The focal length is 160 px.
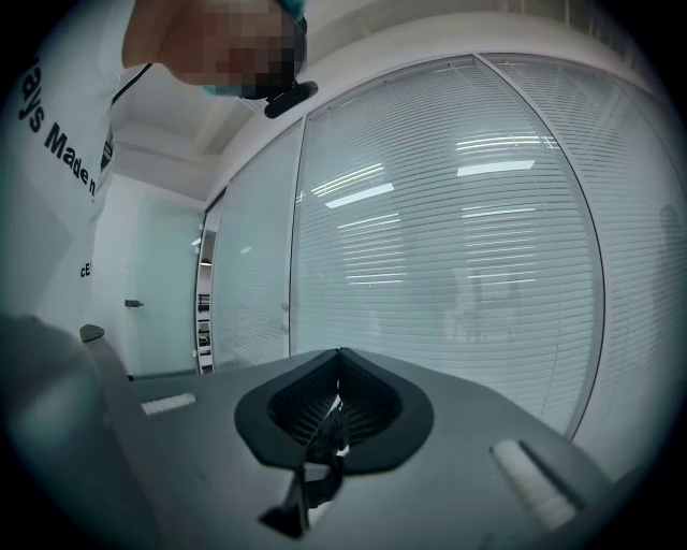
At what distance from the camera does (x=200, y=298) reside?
2152 millimetres

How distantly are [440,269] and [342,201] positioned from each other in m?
0.556

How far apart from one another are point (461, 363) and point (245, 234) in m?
1.615

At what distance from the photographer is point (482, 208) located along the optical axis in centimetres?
45.8

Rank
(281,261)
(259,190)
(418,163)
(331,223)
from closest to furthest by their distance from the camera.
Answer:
(418,163) < (331,223) < (281,261) < (259,190)

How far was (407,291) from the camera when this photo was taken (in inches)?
23.33

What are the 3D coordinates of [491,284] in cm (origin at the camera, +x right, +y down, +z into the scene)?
(49.1, 3.6, 43.3)

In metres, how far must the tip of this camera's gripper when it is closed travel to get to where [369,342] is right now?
0.601

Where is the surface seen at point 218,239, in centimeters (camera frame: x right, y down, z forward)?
(-146.3, -40.1, 159.2)

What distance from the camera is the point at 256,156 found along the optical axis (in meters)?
1.391

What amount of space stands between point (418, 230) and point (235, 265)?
142.4 centimetres

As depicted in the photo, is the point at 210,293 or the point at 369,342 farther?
the point at 210,293

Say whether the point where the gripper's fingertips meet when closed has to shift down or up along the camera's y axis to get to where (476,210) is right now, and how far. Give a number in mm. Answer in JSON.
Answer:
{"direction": "up", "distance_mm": 284}

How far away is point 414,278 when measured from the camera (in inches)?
22.92

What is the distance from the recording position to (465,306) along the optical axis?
47.7 centimetres

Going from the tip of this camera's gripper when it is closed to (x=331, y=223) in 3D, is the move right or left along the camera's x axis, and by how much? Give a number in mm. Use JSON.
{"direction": "left", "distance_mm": 59}

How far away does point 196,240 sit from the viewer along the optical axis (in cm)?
220.0

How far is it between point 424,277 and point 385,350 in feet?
1.073

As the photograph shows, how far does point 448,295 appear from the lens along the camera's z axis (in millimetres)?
514

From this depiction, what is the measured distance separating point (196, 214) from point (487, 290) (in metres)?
3.709

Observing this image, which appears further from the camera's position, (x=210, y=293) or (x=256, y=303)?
(x=210, y=293)

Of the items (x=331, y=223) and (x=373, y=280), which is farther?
(x=331, y=223)

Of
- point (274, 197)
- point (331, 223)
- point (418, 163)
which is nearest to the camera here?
point (418, 163)

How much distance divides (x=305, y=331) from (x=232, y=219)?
1.426m

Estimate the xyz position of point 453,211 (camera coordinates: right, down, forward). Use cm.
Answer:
(41.0, -23.4, 52.0)

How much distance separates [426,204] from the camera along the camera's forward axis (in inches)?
22.69

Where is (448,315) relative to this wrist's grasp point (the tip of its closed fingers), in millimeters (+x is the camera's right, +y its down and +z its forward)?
(373, 95, 399)
